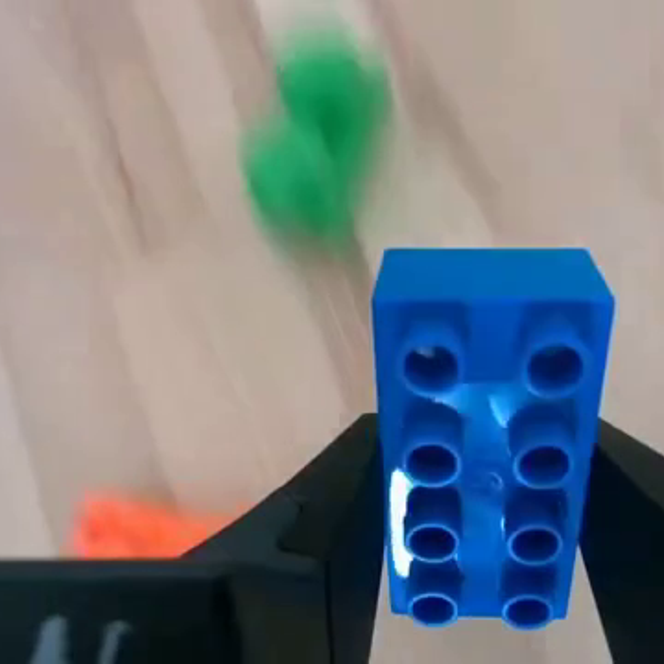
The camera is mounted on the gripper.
Judging by the image, how wide do you think the blue block @ (x=493, y=316) is, in centimetres? A rough figure will do. Format: JSON
Answer: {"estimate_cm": 3}
How long is the blue block @ (x=493, y=316) in actual size, in centimetres? A rough figure will do. Format: JSON
Answer: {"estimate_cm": 6}
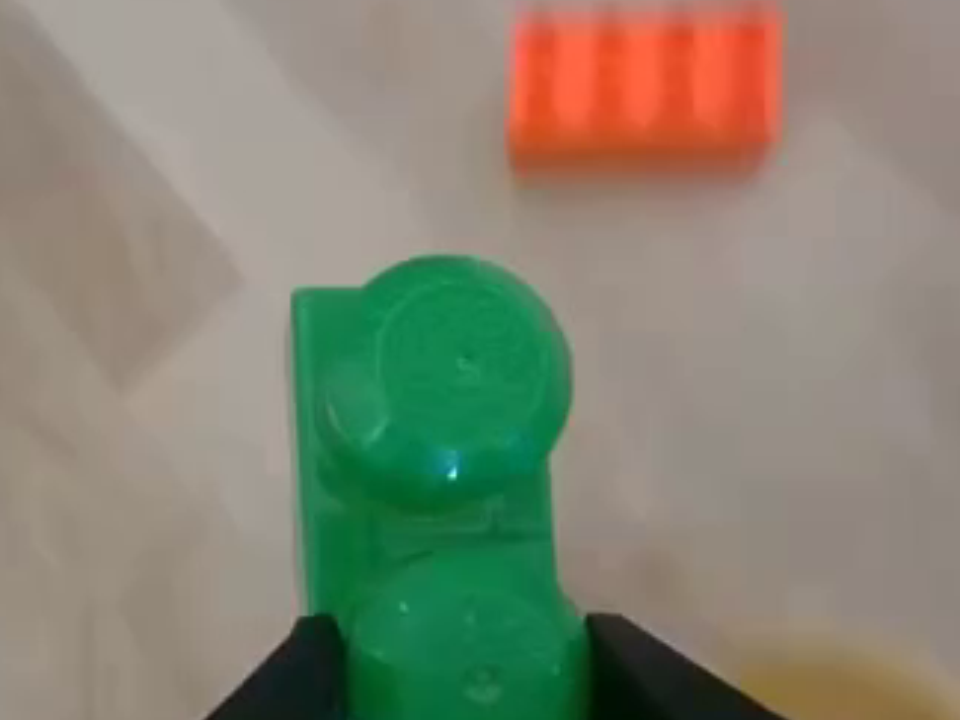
Judging by the image, how wide do you think the orange block @ (x=647, y=84) is, in centimetres? A rough figure will do. Format: JSON
Answer: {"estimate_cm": 3}
How long is the orange block @ (x=647, y=84) in actual size, in centimetres? A rough figure will do. Format: JSON
Answer: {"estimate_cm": 6}
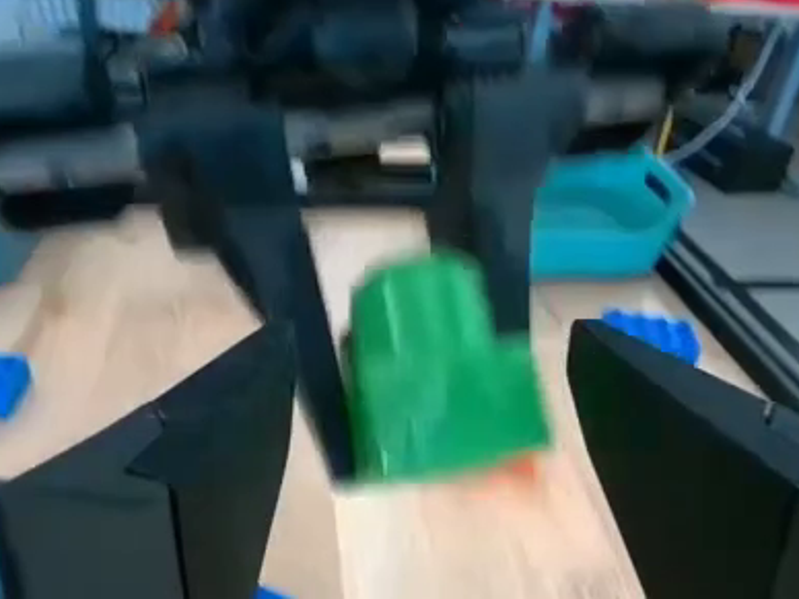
Judging by the image, how wide do you think the green block @ (x=449, y=416) is, in centimetres? A rough figure will do. Format: JSON
Answer: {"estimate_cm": 3}
